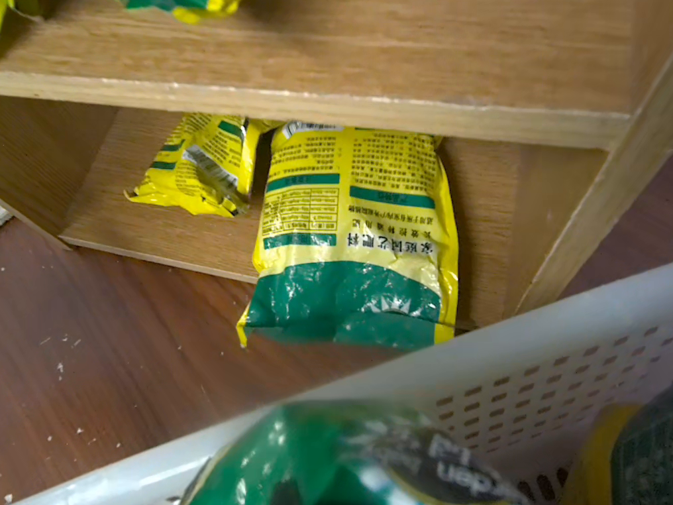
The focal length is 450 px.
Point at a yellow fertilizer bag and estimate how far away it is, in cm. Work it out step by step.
Pixel: (356, 249)
Opposite edges: (259, 232), (458, 247)
Span in the image = √((458 - 259)² + (247 - 232)²) = 200 px
Physical span ≈ 11.1 cm
Depth = focal length · physical span / span in the image = 450 · 11.1 / 200 = 25.0 cm
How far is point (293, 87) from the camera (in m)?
0.124
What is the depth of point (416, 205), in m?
0.250
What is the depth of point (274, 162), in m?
0.279
